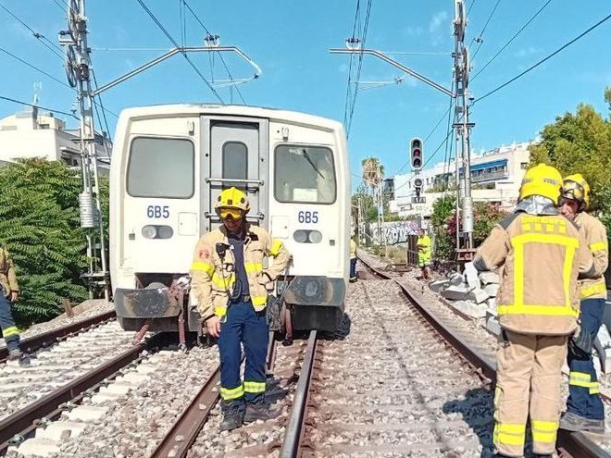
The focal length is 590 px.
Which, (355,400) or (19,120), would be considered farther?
(19,120)

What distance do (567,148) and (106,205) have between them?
85.6ft

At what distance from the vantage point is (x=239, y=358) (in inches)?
195

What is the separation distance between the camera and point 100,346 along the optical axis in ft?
29.6

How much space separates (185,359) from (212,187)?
2.29 meters

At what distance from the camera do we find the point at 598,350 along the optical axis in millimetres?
6562

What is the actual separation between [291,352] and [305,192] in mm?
2176

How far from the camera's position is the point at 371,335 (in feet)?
31.3

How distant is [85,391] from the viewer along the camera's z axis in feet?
20.0

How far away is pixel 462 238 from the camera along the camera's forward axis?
20865mm

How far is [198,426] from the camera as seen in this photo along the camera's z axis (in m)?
4.83

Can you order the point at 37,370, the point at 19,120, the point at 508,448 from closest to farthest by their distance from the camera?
the point at 508,448 → the point at 37,370 → the point at 19,120

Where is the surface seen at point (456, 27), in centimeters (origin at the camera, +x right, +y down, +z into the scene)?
(458, -611, 1763)

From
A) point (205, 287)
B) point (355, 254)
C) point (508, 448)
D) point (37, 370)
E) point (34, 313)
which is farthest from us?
point (355, 254)

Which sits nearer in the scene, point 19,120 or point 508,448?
point 508,448

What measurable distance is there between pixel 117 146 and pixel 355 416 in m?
4.74

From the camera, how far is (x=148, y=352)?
8.32 m

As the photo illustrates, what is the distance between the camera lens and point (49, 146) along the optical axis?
175 feet

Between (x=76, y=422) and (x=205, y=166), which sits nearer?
(x=76, y=422)

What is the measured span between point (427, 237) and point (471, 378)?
550 inches

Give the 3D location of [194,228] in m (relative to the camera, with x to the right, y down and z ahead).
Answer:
(-1.45, -0.01, 7.81)

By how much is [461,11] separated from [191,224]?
1322 cm

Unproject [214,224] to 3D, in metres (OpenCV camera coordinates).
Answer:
(-1.22, -0.06, 7.95)
